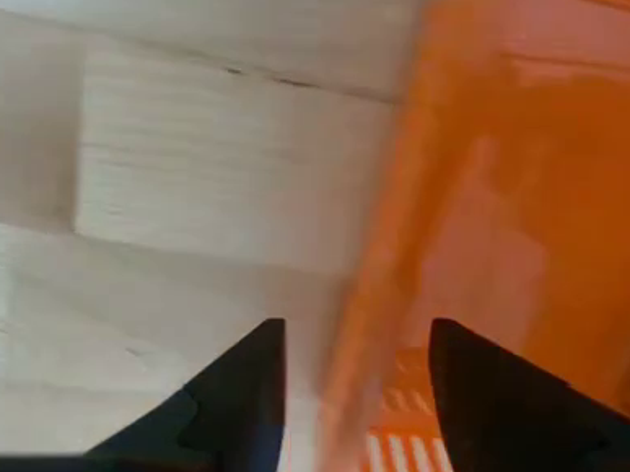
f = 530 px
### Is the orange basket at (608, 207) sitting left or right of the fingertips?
right

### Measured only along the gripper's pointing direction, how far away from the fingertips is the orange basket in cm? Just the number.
3.9

